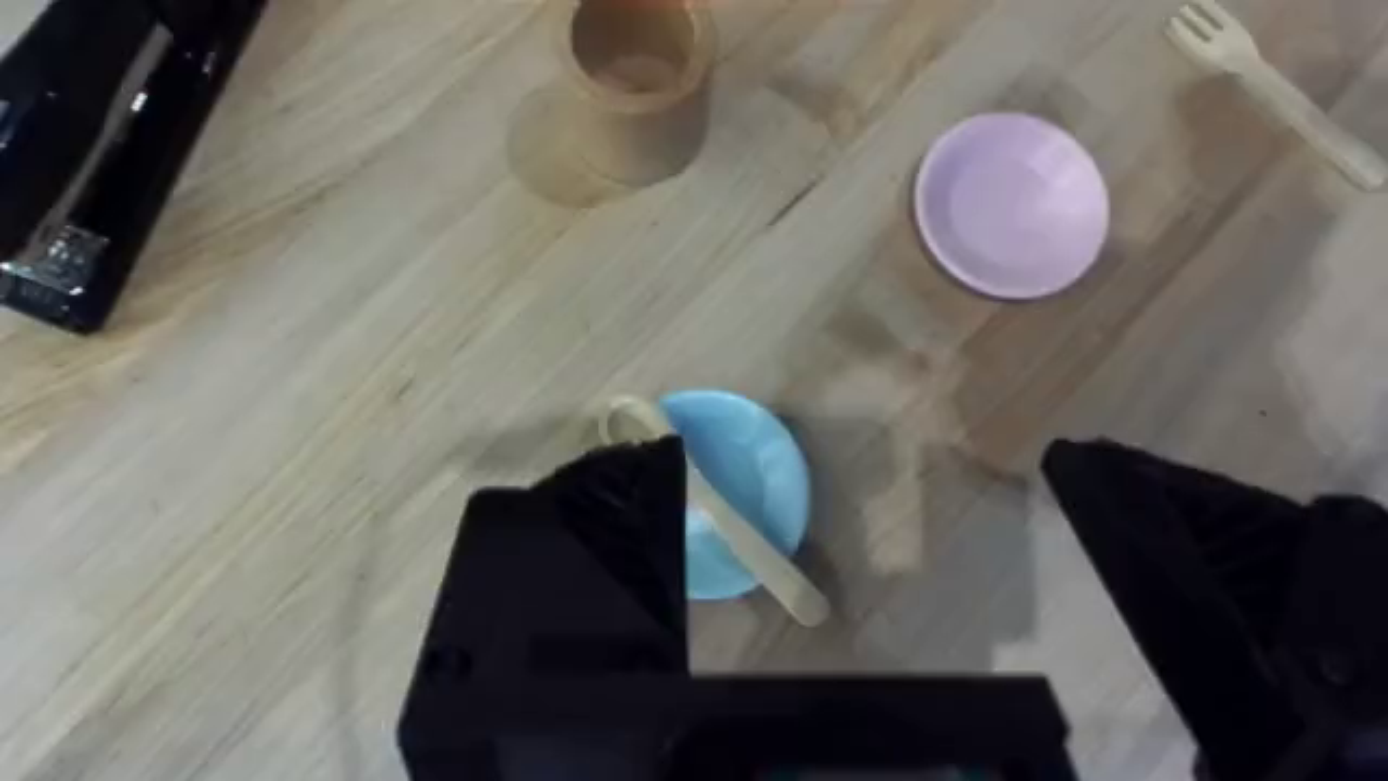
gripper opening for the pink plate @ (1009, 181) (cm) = 7.9
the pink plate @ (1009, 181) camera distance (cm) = 33.0
